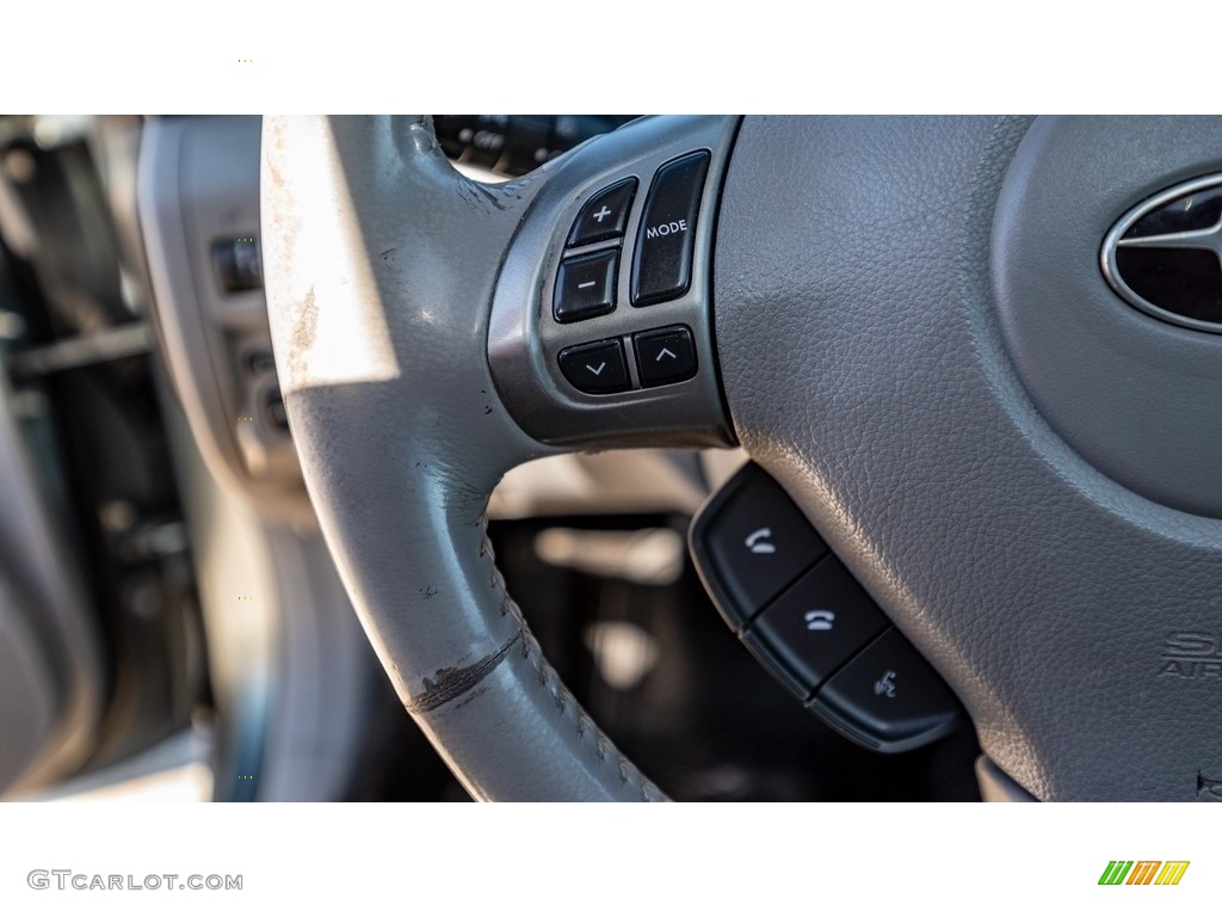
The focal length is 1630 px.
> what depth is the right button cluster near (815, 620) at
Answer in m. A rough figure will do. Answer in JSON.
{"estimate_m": 0.38}
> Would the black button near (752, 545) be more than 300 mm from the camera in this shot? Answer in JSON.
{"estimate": true}
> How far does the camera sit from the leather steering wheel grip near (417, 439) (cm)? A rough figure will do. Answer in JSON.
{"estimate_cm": 36}
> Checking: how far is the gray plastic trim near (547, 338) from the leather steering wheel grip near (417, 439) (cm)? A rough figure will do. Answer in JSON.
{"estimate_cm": 4}
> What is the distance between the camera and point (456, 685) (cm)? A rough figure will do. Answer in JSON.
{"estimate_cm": 37}
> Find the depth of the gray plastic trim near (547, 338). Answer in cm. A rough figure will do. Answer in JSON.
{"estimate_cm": 36}
